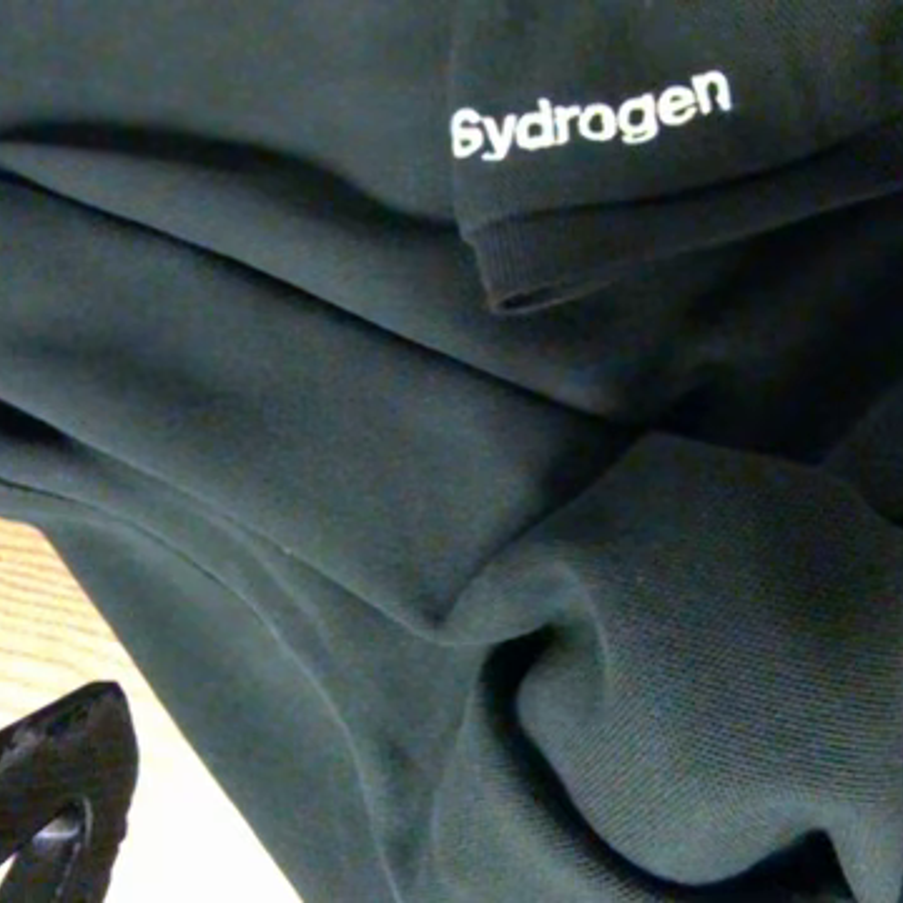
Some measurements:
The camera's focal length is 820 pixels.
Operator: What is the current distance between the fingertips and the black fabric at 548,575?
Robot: 40 millimetres
